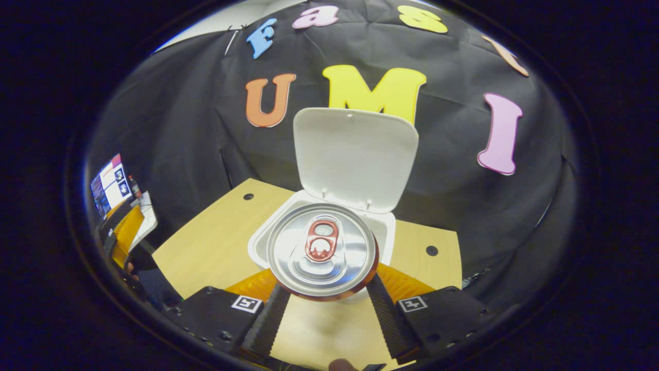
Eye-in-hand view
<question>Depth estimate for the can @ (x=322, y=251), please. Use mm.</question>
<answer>93</answer>
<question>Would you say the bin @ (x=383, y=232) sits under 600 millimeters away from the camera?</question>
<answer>Yes</answer>
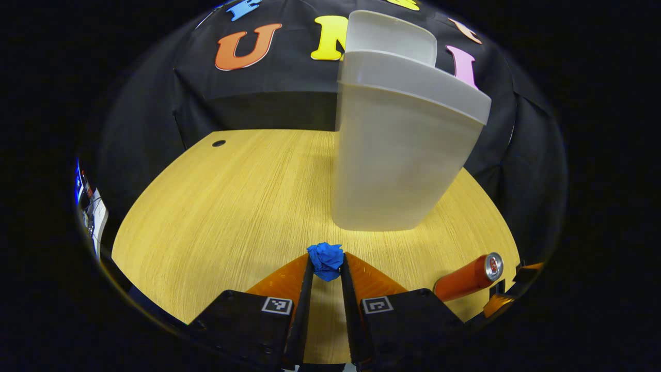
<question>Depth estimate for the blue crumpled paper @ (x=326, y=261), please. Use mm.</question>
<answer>124</answer>
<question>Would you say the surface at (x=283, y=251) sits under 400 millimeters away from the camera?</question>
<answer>Yes</answer>
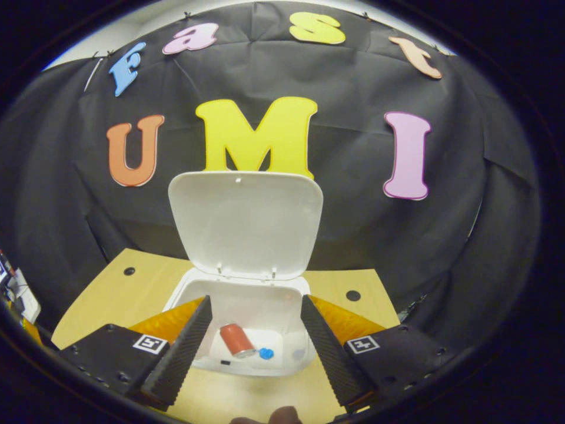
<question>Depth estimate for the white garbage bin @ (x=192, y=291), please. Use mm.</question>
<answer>251</answer>
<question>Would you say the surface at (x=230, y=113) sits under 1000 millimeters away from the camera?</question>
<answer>Yes</answer>
